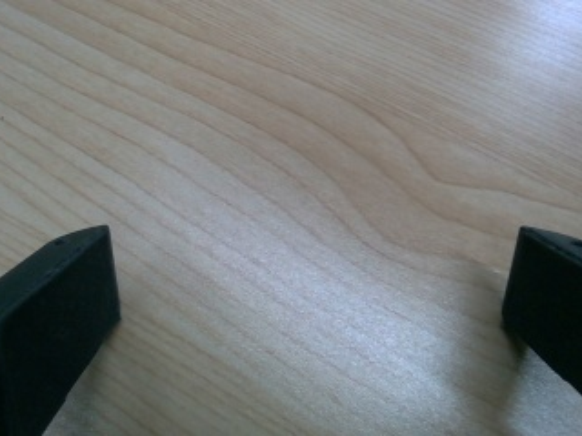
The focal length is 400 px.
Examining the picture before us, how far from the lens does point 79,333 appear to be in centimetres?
7.0

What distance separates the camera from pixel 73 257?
68 mm

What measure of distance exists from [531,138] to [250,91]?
0.291 feet

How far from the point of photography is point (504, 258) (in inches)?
4.27

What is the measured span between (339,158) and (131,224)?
0.203 ft

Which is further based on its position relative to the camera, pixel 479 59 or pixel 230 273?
pixel 479 59

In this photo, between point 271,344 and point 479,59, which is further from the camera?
point 479,59

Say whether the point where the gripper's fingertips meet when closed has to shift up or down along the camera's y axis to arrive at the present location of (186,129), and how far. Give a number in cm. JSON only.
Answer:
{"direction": "up", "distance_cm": 3.4}

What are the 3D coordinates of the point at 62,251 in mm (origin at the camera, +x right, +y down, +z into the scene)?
(-41, 6, 70)

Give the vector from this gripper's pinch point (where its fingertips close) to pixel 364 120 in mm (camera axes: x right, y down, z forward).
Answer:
(19, -37, 11)

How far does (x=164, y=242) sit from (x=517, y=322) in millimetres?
86

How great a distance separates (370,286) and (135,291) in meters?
0.060

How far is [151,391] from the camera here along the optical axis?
3.63 inches

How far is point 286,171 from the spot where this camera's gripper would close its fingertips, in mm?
21

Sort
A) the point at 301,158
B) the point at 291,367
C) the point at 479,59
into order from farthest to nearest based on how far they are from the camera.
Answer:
the point at 479,59 → the point at 301,158 → the point at 291,367

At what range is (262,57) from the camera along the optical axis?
0.135m

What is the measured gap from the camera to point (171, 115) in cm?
12.3

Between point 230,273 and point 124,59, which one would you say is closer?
point 230,273

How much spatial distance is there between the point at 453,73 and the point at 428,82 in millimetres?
10

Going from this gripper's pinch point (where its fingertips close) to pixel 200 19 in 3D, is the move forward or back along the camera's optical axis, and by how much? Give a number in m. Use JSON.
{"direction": "forward", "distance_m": 0.030}

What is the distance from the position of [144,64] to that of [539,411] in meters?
0.151

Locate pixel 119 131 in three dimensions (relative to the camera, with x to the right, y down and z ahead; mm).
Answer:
(-53, -27, 119)

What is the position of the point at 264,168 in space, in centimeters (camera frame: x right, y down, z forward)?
(-0.8, -1.5, 11.5)

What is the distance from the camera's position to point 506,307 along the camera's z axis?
9.8cm

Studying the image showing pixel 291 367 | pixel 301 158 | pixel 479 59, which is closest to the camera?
pixel 291 367

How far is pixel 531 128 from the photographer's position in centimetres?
12.6

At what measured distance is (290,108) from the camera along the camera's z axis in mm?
126
